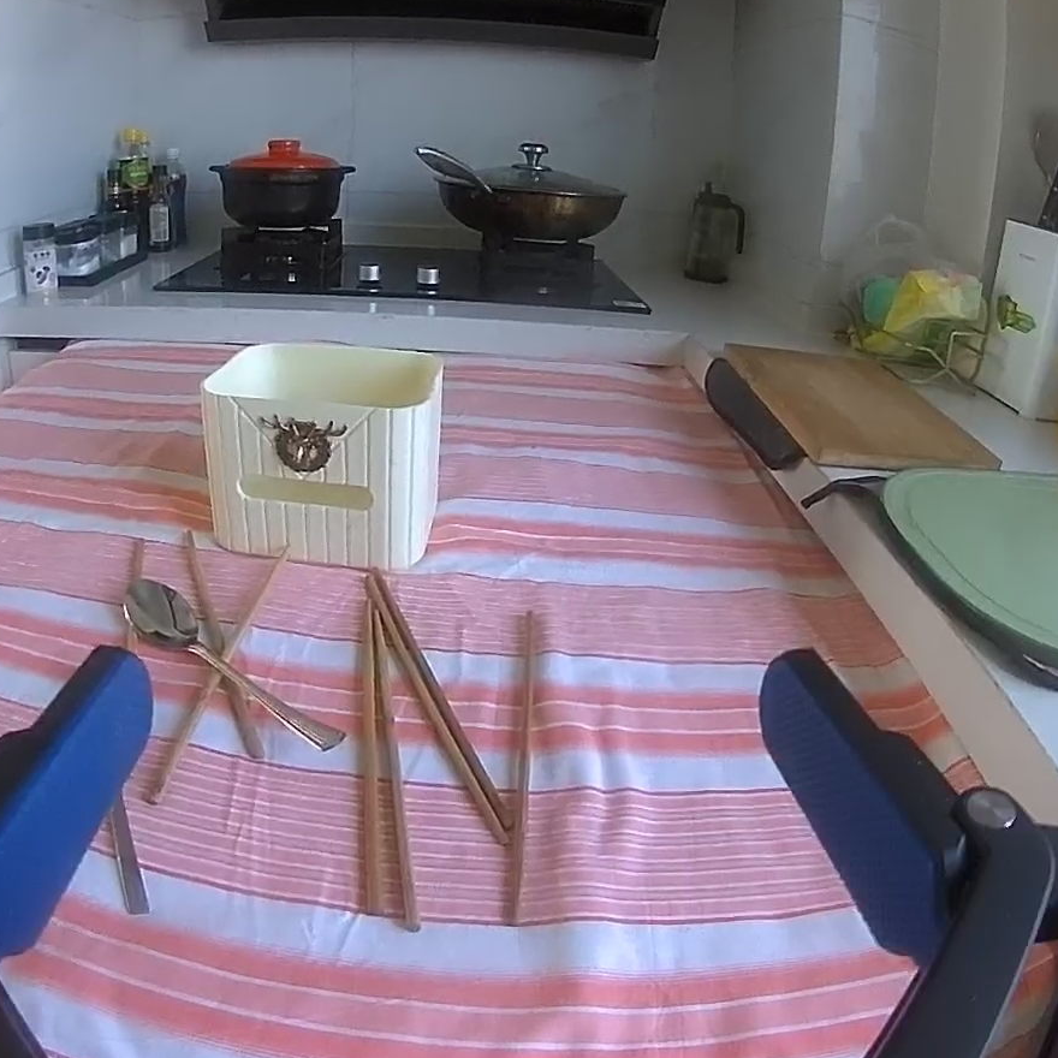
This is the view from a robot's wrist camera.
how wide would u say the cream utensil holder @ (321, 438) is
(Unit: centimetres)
approx. 16.1 cm
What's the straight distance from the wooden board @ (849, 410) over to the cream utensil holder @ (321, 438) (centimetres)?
approx. 51.5 cm
